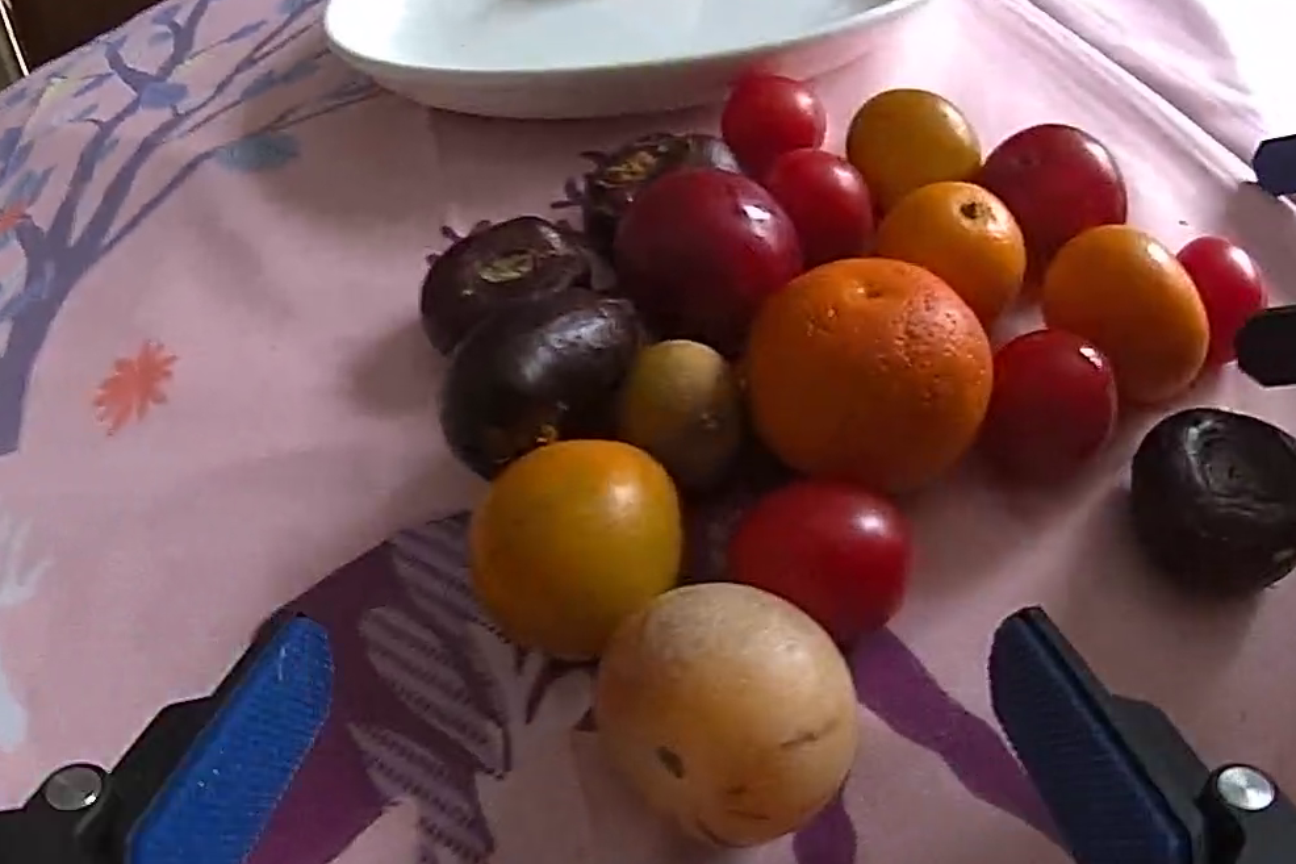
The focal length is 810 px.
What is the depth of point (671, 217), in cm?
16.7
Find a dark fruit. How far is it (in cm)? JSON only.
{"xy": [1221, 485], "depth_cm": 12.5}
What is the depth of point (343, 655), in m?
0.148
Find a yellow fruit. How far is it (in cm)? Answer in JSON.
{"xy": [572, 539], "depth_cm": 12.6}
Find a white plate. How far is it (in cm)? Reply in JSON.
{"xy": [498, 5], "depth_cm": 32.3}
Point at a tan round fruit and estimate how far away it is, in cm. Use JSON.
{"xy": [724, 693], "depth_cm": 10.3}
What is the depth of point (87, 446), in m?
0.192
